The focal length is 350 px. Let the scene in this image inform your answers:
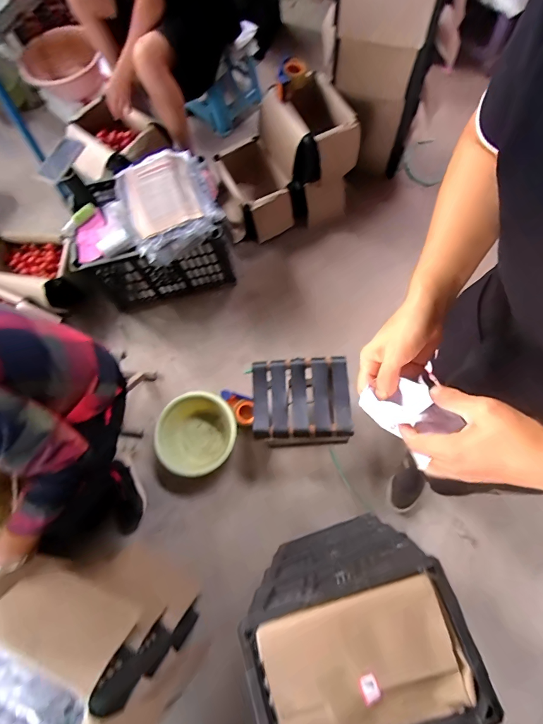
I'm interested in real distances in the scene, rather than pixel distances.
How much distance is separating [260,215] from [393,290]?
58.8 cm

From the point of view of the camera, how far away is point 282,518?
110.7 cm

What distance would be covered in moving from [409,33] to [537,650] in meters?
1.815

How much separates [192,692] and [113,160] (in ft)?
6.136

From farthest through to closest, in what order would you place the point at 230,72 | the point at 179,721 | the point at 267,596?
the point at 230,72
the point at 179,721
the point at 267,596

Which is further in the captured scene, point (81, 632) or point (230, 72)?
point (230, 72)

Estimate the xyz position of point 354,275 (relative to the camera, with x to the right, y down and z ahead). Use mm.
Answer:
(328, -333, 1364)

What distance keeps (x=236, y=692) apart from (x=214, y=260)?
1.458 m

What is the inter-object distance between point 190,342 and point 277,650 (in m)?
1.038

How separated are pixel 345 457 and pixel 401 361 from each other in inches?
35.52

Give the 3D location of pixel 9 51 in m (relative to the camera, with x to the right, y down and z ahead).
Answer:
(-1.042, -1.239, 1.486)

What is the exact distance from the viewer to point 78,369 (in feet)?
2.646

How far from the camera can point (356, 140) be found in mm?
1276

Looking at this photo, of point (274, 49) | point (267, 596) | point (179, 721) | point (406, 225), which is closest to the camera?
point (267, 596)

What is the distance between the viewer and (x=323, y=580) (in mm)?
595

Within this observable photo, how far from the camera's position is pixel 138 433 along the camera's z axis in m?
1.264

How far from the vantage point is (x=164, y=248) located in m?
1.108

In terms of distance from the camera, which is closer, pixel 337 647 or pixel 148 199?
pixel 337 647

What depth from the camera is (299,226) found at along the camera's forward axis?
1.482m

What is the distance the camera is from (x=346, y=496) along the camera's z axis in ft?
3.684

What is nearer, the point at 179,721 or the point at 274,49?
the point at 179,721

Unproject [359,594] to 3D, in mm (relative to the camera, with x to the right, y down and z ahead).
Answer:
(128, 336, 496)

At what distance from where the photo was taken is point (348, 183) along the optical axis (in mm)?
1407
